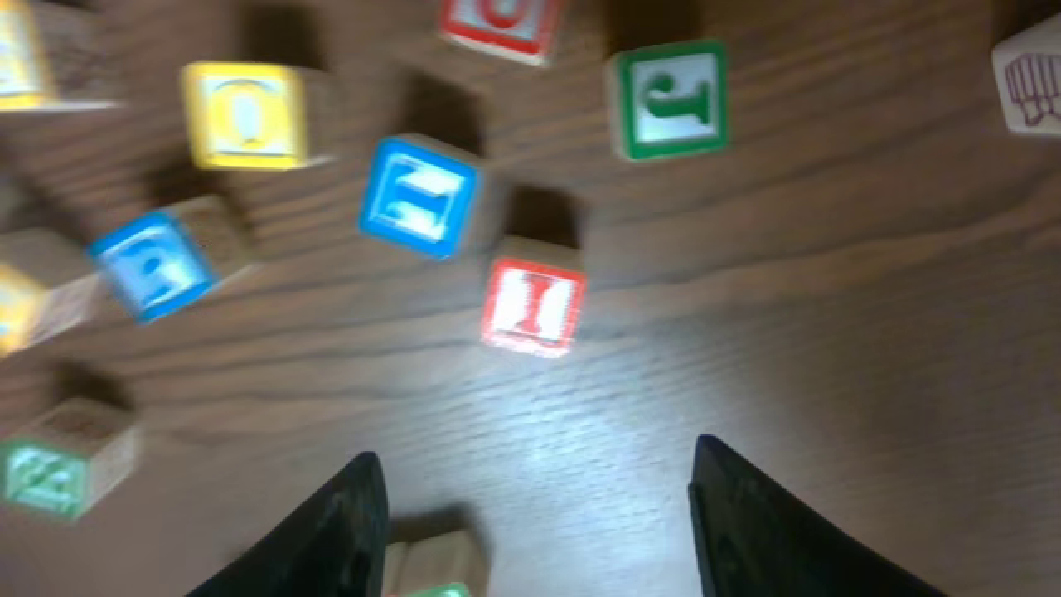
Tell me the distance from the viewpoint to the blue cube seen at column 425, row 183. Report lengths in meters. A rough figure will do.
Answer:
Roughly 0.16 m from the viewpoint.
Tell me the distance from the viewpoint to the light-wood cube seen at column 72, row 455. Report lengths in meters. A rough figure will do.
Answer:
Roughly 0.20 m from the viewpoint.
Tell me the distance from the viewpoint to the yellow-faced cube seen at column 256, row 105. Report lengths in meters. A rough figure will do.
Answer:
Roughly 0.16 m from the viewpoint.
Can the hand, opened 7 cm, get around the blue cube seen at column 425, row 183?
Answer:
yes
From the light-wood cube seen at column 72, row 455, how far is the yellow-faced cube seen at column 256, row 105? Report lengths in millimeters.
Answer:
I'd say 157 mm.
